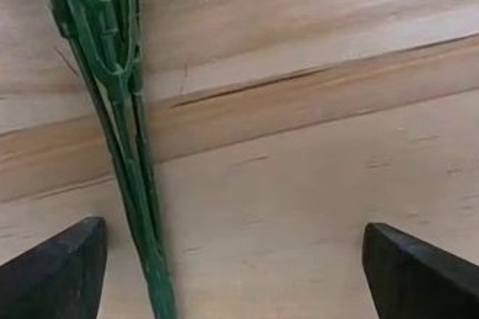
Point to a thin green stem, then give the depth in centimetres.
x=146, y=203, 10.6 centimetres
